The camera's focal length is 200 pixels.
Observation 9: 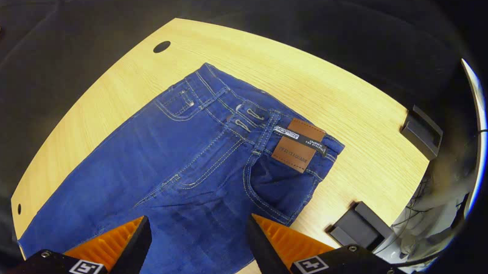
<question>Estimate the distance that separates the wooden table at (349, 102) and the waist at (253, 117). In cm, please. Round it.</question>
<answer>15</answer>
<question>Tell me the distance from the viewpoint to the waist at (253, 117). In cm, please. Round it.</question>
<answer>26</answer>
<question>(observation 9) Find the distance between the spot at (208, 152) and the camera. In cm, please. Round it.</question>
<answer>26</answer>
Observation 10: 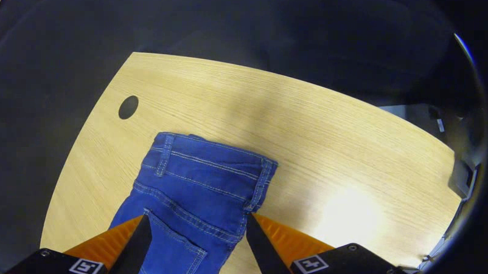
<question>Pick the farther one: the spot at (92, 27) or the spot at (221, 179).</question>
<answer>spot at (92, 27)</answer>
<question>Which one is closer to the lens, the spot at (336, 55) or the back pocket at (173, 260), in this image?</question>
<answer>back pocket at (173, 260)</answer>
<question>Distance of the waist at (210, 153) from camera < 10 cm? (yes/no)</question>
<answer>no</answer>
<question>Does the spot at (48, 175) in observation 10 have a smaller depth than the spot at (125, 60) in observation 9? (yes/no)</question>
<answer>yes</answer>
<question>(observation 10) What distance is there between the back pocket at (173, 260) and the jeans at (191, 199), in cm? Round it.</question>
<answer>9</answer>
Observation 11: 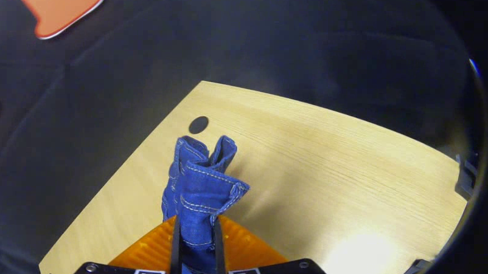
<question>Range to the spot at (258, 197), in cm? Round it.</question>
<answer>30</answer>
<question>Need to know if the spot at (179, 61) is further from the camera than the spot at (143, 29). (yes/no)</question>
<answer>yes</answer>
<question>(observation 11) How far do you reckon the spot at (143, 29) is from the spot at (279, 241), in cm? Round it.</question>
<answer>54</answer>
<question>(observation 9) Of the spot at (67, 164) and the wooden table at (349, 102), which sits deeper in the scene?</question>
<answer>spot at (67, 164)</answer>
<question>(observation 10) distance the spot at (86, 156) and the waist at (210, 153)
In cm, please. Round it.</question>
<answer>28</answer>
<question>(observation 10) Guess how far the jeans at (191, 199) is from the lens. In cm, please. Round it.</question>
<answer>20</answer>
